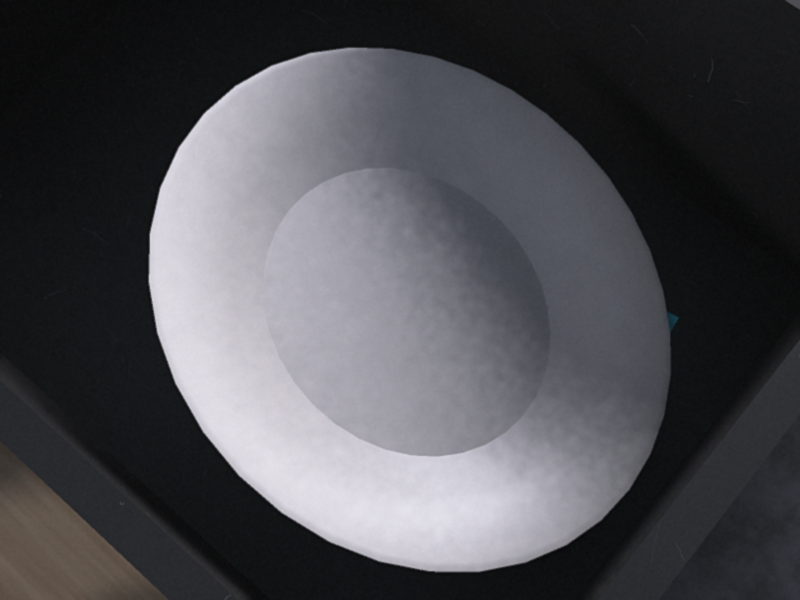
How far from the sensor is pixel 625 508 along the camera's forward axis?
504 millimetres

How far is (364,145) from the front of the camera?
1.514 ft

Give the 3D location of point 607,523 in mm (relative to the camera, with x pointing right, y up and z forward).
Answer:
(92, -99, 503)

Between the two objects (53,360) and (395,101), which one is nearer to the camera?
(395,101)

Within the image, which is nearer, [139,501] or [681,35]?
[139,501]

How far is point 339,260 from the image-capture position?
1.443 feet

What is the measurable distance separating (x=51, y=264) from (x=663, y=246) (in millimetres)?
299

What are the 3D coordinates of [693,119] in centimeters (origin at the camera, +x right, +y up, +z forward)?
(12.9, 7.9, 49.5)

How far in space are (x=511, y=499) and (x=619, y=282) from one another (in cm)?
11.1

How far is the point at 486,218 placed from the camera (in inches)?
18.70

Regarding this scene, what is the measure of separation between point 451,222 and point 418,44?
15.8cm

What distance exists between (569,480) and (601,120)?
204mm

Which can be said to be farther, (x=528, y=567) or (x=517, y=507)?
(x=528, y=567)

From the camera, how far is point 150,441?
0.52m

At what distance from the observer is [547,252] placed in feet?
1.56

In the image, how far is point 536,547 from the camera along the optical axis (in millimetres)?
404

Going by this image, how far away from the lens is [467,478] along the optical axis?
1.377ft

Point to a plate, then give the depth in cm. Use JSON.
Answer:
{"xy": [409, 309], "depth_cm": 44.3}
